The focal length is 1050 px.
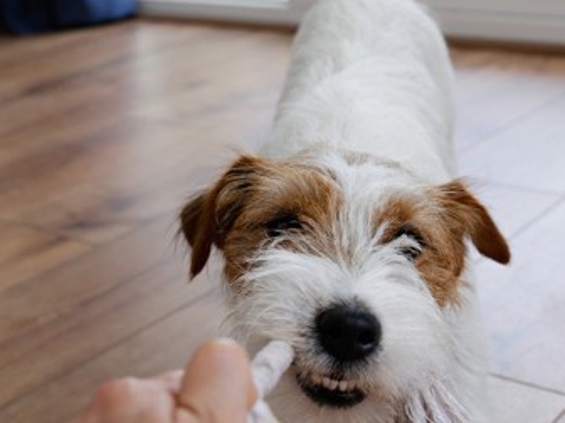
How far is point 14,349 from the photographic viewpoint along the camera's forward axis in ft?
5.42

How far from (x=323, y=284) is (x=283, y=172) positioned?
19 centimetres

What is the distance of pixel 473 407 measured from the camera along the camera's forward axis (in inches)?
45.4

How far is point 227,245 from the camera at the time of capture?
1.15 m

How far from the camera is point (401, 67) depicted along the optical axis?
1635 millimetres

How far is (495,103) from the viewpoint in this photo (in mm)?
2640

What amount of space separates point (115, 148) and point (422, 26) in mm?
986

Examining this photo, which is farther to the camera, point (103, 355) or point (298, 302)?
point (103, 355)

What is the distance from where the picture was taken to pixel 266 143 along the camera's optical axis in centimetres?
144

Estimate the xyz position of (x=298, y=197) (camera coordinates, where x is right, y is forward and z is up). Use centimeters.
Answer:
(2, 106, 1)

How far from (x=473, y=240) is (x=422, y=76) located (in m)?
0.59

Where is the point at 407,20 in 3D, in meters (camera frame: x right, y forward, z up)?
(0.22, 1.83, 0.34)

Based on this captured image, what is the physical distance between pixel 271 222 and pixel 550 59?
2107 millimetres

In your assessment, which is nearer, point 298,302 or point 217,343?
point 217,343

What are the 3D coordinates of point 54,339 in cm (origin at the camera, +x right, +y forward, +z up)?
(-35, 167, -20)

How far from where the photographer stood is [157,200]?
222cm

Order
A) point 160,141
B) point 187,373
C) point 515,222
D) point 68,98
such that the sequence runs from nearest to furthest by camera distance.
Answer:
point 187,373 → point 515,222 → point 160,141 → point 68,98

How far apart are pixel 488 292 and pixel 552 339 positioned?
185mm

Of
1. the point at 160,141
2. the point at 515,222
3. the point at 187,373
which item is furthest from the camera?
the point at 160,141

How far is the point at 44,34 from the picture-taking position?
12.9 ft

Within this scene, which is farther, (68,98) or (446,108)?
(68,98)

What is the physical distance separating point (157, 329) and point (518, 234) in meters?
0.68

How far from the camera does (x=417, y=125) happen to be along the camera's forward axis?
1.47 meters
